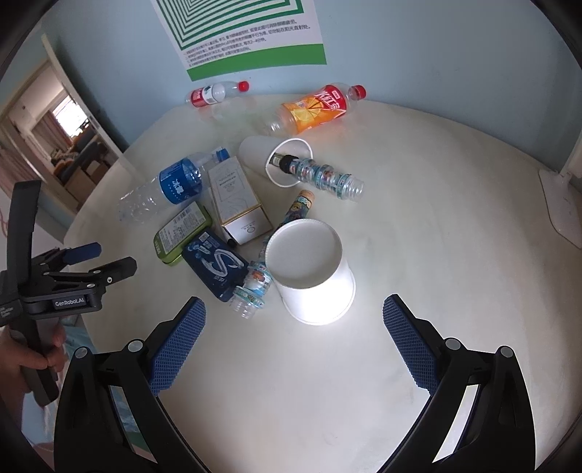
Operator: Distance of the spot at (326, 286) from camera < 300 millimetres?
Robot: Yep.
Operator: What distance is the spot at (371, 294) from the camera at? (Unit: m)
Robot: Its depth is about 0.202 metres.
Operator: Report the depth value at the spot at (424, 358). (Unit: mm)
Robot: The camera is 65 millimetres from the spot at (424, 358).
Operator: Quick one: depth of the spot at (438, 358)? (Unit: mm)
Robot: Close to 60 millimetres.
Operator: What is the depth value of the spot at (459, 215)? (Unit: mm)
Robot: Maybe 216 millimetres.
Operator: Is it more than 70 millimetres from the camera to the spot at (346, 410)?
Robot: Yep.
